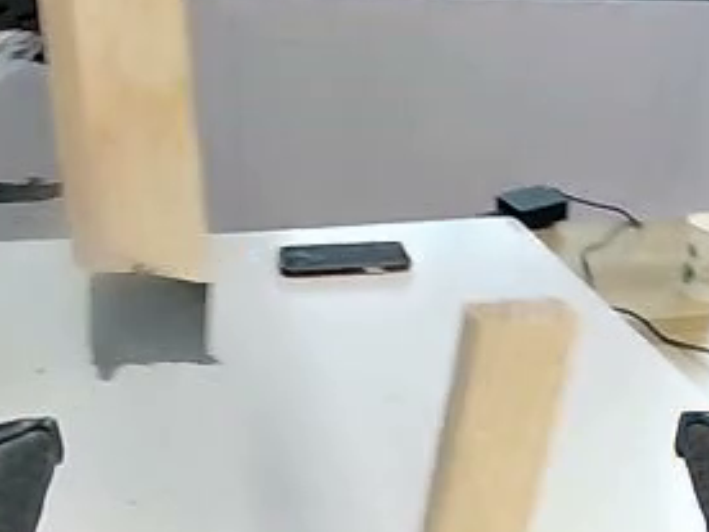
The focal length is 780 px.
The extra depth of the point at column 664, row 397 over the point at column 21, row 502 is 23 in.
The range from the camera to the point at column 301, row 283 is 34 in.
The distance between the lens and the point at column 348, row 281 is 34 in.
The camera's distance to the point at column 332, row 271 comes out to 35 in.
